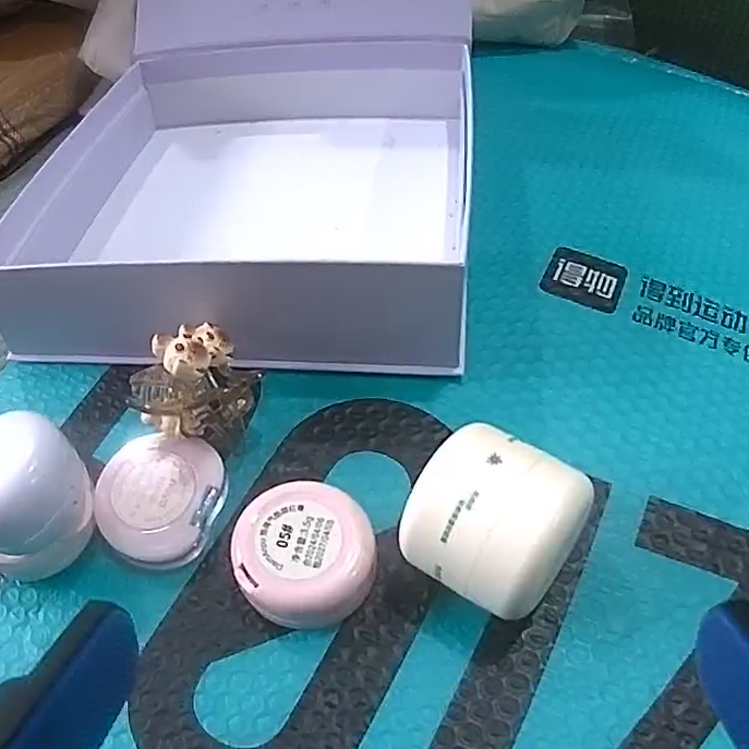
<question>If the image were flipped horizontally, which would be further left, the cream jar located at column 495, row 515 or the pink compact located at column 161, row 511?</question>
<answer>the cream jar</answer>
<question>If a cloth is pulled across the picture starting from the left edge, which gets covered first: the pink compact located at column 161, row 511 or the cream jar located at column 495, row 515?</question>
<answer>the pink compact</answer>
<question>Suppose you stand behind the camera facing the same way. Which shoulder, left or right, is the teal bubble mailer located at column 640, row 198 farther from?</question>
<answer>left</answer>
